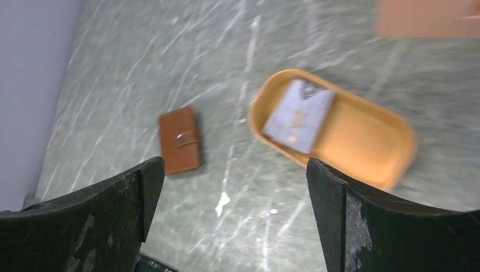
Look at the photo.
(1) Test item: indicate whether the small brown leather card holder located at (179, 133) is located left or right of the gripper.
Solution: left
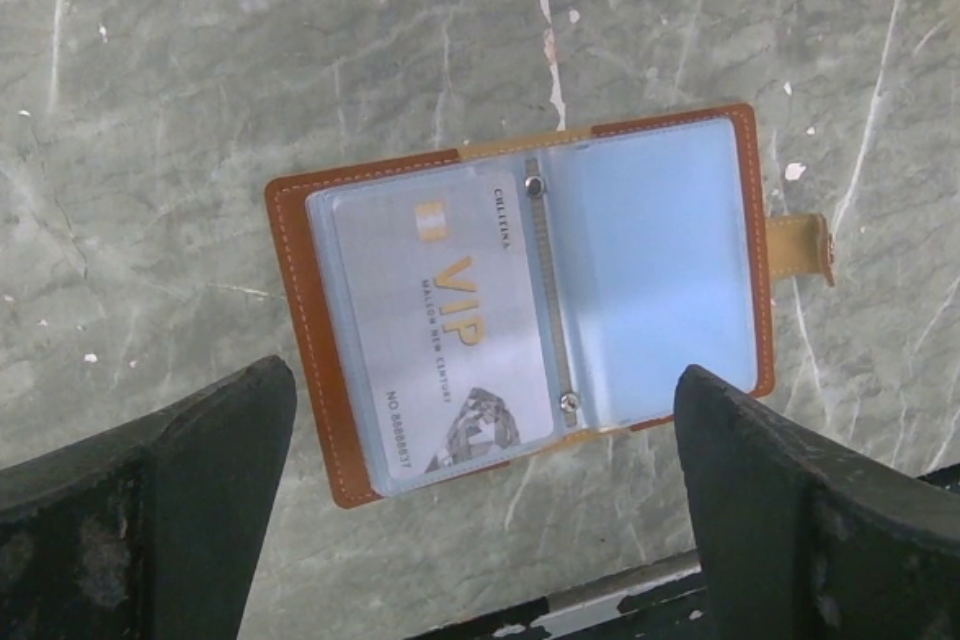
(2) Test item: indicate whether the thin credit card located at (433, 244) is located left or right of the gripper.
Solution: left
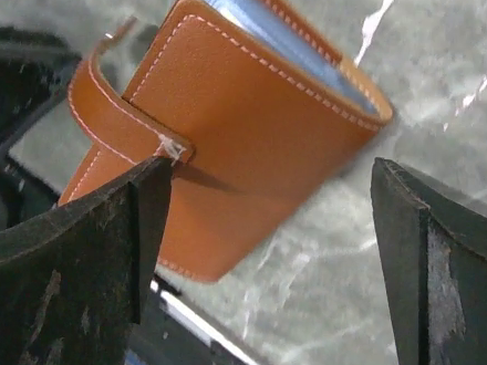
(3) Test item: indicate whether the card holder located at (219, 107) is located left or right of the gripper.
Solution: left
